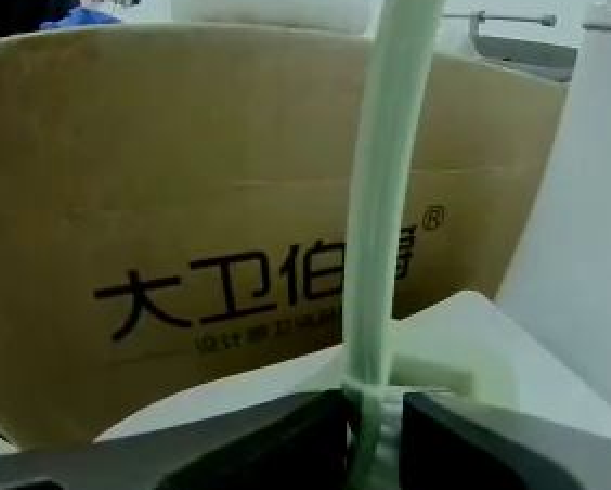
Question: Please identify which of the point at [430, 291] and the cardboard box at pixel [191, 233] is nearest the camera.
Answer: That's the cardboard box at pixel [191, 233].

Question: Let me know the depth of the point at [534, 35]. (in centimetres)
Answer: I'd estimate 39.5 centimetres.

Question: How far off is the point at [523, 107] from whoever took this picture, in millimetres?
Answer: Maybe 334 millimetres.

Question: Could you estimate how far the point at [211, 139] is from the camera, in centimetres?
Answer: Roughly 26.1 centimetres.

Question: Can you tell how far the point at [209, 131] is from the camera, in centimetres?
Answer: Close to 25.7 centimetres.

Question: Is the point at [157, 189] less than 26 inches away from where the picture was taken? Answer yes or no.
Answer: Yes

